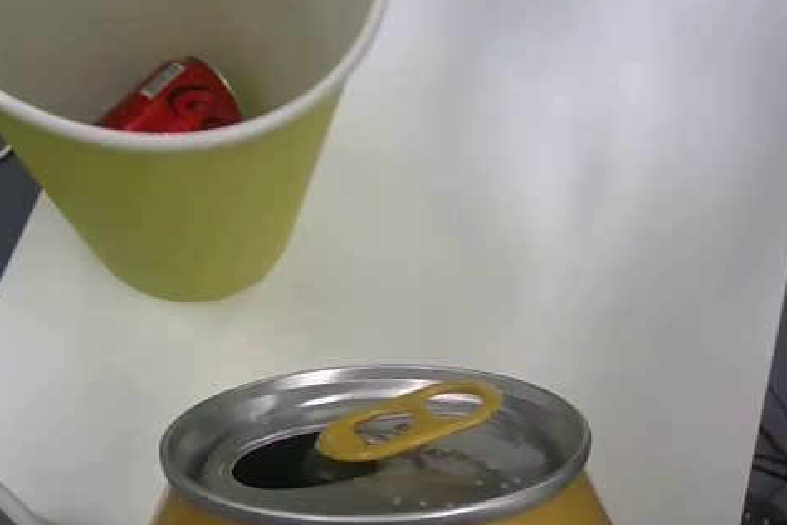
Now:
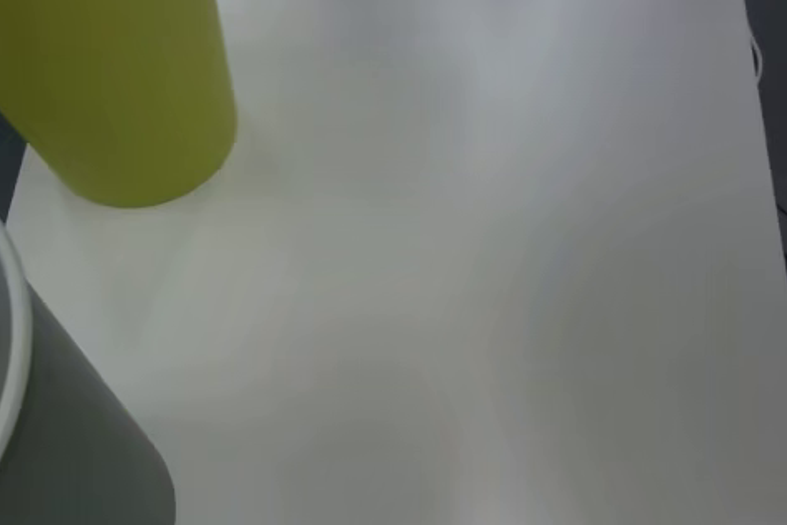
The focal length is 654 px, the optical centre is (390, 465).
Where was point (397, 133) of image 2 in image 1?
[443, 303]
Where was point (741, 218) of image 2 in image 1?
[712, 492]
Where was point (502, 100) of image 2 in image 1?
[549, 299]
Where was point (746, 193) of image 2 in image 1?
[723, 469]
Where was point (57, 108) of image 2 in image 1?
[112, 239]
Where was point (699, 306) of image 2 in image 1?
out of view
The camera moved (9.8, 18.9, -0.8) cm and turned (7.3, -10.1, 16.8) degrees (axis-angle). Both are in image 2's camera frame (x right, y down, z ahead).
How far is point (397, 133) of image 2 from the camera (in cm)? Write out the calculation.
Match in image 1: (443, 303)
Lens distortion: small
With the camera's turn undone = (443, 303) rotated by (-7.3, 10.1, -16.8) degrees = (520, 360)
Shift in y = 360 - 133 = 227 px
Pixels from centre = 360 - 465 = -105 px
Depth = (focal length * move down - pixels from centre * move ahead) / shift = (654 * 18.9 - (-105) * (-0.8)) / 227 = (12360.6 - 84) / 227 = 12276.6 / 227 = 54.1 cm
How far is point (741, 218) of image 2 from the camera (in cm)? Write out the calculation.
Match in image 1: (712, 492)
Lens distortion: small
With the camera's turn undone = (712, 492) rotated by (-7.3, 10.1, -16.8) degrees = (877, 459)
Shift in y = 459 - 218 = 241 px
Pixels from centre = 459 - 465 = -6 px
Depth = (focal length * move down - pixels from centre * move ahead) / shift = (654 * 18.9 - (-6) * (-0.8)) / 241 = (12360.6 - 4.8) / 241 = 12355.8 / 241 = 51.3 cm
